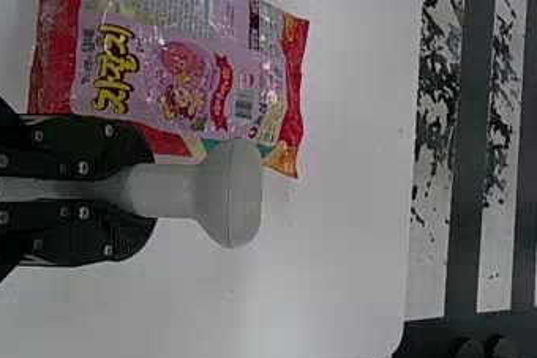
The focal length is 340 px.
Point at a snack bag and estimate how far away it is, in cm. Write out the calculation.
Position in the image: (182, 67)
Opposite edges: (37, 52), (299, 92)
Apparent size = sqrt((299 - 37)**2 + (92 - 52)**2) = 265 px
Physical size ~ 23.1 cm
Distance from the camera = focal length * physical size / apparent size = 340 * 23.1 / 265 = 29.6 cm
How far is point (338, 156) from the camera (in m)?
0.432
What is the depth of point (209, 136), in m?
0.294
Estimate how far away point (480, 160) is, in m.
2.013
